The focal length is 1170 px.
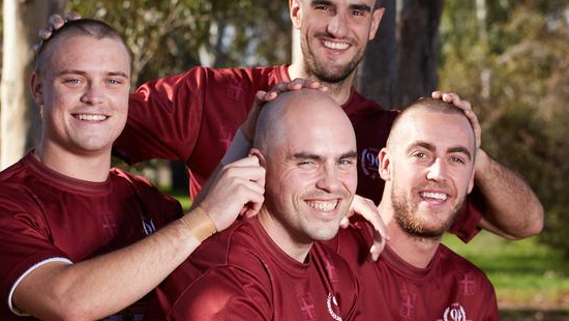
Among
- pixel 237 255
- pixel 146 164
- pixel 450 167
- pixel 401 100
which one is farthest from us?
pixel 146 164

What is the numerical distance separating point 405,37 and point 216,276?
4418 mm

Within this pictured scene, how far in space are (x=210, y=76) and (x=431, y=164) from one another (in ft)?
3.69

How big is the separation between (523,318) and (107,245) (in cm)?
1174

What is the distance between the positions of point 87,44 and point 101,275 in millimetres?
878

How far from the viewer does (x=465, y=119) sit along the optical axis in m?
4.80

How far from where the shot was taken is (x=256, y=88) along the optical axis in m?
5.21

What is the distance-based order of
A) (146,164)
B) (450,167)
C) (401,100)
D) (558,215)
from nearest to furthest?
(450,167) → (401,100) → (146,164) → (558,215)

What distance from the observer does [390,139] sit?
15.8 ft

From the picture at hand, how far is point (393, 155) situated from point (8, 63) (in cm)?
354

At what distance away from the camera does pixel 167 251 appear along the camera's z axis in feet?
12.0

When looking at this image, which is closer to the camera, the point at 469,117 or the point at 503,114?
the point at 469,117

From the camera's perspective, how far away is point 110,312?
145 inches

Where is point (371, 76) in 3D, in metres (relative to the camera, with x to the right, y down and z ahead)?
(0.52, -0.51, 6.99)

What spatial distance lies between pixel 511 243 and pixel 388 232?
18553 millimetres

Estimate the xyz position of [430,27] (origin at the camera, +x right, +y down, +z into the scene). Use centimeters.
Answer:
(98, -89, 781)

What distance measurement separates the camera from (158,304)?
377 centimetres

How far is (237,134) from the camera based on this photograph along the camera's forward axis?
4.28 metres

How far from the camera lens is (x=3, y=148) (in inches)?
294

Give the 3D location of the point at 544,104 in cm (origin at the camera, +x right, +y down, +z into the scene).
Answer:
(411, -89, 1836)

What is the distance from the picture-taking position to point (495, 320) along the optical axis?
493 centimetres

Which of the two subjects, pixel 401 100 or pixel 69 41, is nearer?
pixel 69 41

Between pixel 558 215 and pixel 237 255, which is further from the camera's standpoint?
pixel 558 215
